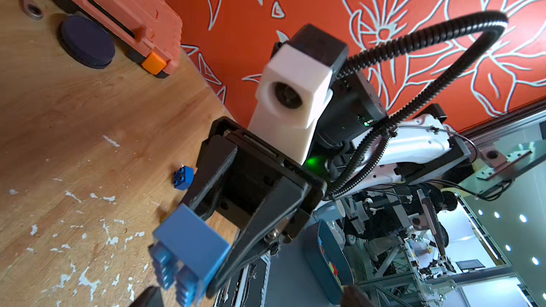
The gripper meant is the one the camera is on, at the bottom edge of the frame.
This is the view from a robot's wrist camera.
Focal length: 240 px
Query: Do I correct left or right to get aligned with the studded blue brick at pixel (188, 252)?
Result: Left
Query: how far do I still have to push forward to be even with the studded blue brick at pixel (188, 252)
Use cm.
Result: 2.9 centimetres
